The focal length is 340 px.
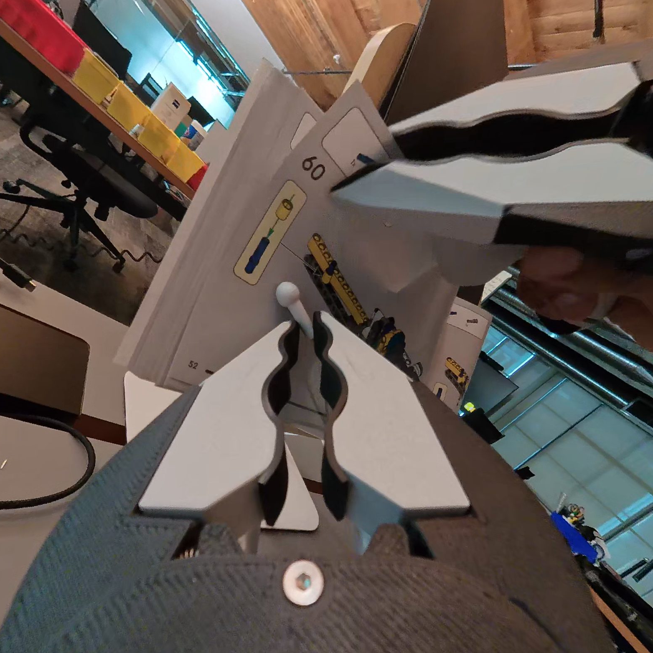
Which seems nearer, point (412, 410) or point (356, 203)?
point (412, 410)

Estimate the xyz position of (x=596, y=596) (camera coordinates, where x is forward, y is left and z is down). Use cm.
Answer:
(120.0, -97.8, 98.4)

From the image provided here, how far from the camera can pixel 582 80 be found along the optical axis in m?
0.127

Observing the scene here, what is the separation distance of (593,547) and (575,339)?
380.7cm

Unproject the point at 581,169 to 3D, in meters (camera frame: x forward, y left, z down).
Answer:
(0.109, -0.076, -0.046)

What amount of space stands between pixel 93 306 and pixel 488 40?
71.84 inches

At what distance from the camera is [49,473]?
189mm

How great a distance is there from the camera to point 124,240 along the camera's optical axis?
258.6 cm

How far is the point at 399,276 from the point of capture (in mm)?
189

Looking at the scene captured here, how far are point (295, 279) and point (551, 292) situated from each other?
0.369ft

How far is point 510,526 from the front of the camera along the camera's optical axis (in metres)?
0.061

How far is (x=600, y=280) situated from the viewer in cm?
13.6

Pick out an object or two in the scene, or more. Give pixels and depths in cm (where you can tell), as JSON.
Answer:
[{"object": "white stand", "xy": [142, 395], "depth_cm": 30.0}, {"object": "black cable", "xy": [73, 486]}, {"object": "instruction booklet", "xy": [255, 213], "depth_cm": 13.5}, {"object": "thin white ball-ended pin", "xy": [287, 293], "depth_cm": 14.2}, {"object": "office chair", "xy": [82, 195], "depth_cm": 177.6}]

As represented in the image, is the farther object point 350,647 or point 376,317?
point 376,317

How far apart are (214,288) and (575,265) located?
5.36 inches

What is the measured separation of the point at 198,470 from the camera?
2.66 inches

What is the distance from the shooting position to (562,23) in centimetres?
285.7
